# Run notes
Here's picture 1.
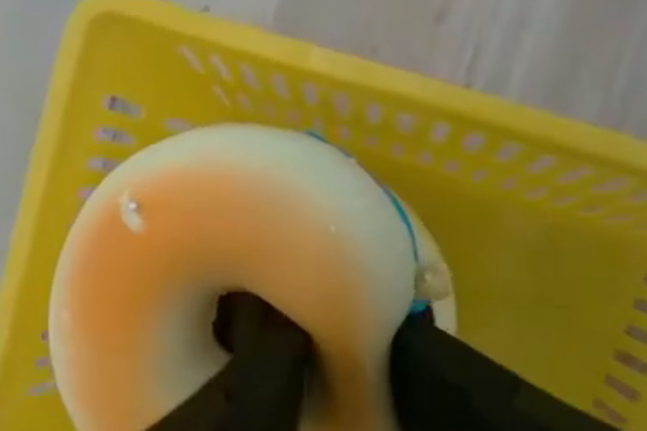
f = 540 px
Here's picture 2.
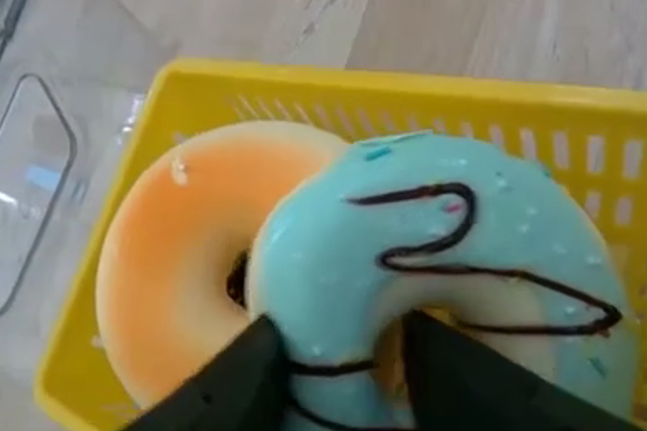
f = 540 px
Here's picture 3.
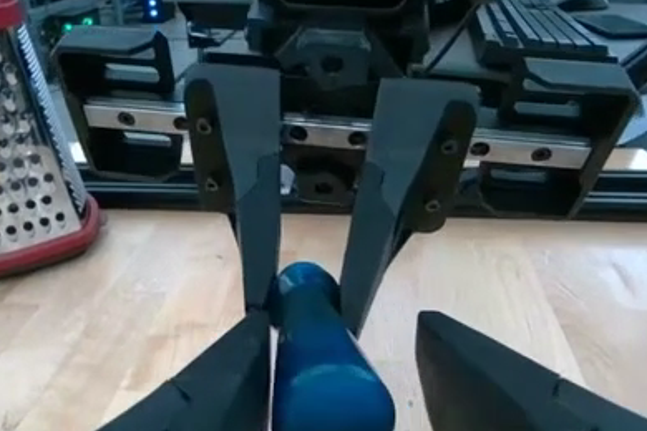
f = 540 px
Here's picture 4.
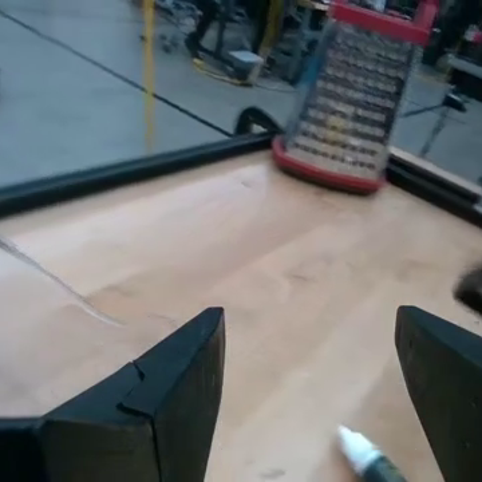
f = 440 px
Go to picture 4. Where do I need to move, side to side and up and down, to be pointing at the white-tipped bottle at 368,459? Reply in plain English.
Translate 45 mm right and 137 mm down.
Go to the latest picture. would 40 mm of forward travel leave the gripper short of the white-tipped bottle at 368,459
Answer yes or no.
Yes
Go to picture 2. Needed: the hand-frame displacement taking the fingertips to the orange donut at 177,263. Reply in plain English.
Roughly 37 mm left, 5 mm up and 22 mm forward.
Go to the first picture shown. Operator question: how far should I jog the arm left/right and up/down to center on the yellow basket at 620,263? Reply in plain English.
Needs 77 mm right and 0 mm up to point at the yellow basket at 620,263.
